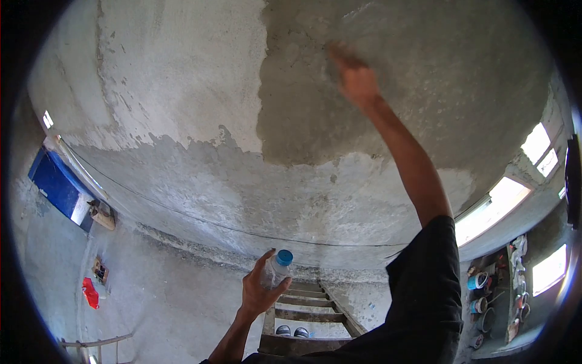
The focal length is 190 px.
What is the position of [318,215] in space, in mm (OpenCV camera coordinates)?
(127, 174, 958)

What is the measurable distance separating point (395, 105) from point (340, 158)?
0.26m

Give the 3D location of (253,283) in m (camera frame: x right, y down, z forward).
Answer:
(-0.085, 0.213, 0.342)

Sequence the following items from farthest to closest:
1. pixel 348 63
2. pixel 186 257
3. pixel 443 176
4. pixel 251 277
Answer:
pixel 186 257 → pixel 443 176 → pixel 251 277 → pixel 348 63

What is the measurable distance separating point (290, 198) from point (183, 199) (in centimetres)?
75.3

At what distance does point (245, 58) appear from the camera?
36.1 cm

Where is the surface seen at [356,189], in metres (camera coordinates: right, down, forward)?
(0.261, 0.031, 0.750)

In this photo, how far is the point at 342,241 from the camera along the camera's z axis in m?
1.24

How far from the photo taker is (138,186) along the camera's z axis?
1.11 meters

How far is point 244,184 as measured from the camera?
808 mm

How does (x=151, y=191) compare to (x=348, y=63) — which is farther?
(x=151, y=191)

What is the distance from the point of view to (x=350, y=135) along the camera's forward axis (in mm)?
520

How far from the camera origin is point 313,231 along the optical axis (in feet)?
3.75

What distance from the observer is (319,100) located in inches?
17.29

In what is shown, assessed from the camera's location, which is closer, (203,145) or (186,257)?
(203,145)

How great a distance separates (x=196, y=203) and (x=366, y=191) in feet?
3.30

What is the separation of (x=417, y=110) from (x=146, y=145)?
106.8cm

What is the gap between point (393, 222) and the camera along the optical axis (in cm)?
94.9

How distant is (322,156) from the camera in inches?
24.28

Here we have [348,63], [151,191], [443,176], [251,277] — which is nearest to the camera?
[348,63]

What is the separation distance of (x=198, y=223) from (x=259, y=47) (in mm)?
1444

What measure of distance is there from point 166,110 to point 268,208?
0.69 meters

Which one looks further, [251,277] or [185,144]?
[185,144]
